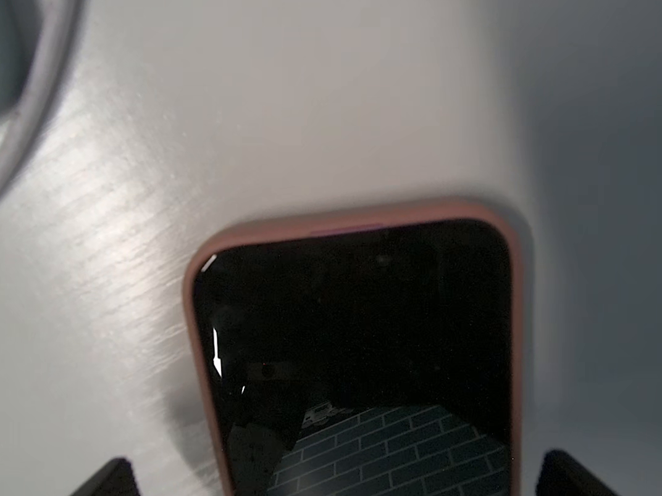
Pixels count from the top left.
L/R offset to the phone at (356, 316): 0.6 centimeters to the right
fingertips to the phone at (356, 316) along approach axis: 1.6 centimeters
